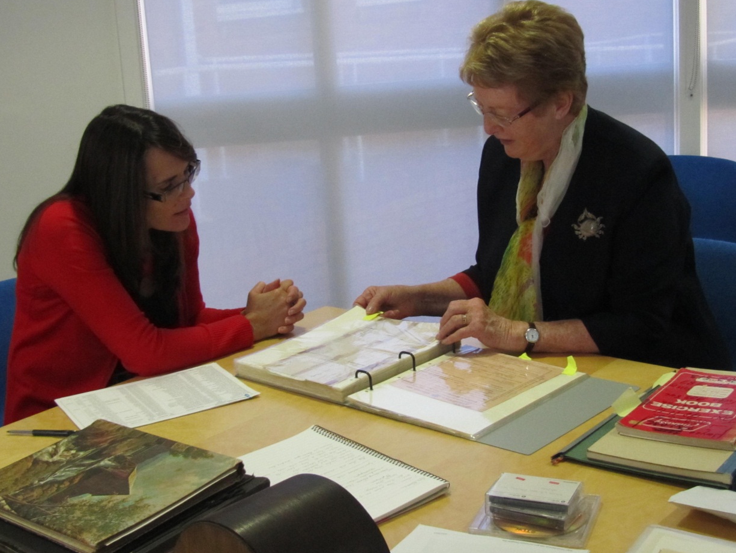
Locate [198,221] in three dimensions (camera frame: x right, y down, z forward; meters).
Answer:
(-0.70, -0.23, 3.38)

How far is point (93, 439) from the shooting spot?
118cm

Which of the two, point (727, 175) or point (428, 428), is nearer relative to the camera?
point (428, 428)

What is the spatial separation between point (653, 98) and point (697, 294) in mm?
2010

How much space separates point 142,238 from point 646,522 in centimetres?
128

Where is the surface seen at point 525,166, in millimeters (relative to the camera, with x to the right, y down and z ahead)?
(383, -268, 1975)

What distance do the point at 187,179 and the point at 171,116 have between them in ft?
4.77

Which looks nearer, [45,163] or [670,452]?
[670,452]

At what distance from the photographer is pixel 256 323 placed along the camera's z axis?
192 centimetres

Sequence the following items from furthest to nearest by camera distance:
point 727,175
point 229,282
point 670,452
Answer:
1. point 229,282
2. point 727,175
3. point 670,452

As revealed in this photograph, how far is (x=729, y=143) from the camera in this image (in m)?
3.41

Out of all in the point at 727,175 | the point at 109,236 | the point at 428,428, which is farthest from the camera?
the point at 727,175

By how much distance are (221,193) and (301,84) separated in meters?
0.56

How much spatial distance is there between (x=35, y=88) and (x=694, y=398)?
2.63 meters

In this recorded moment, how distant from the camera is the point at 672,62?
352 cm

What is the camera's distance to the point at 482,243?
216cm

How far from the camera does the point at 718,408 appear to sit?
1.21m

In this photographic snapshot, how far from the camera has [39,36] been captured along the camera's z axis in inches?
118

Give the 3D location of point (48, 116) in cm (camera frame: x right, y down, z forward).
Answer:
(-119, -60, 307)

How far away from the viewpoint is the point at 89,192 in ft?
6.12

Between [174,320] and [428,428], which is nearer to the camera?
[428,428]

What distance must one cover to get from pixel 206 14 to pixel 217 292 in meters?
1.12

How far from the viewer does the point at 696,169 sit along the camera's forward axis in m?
2.89
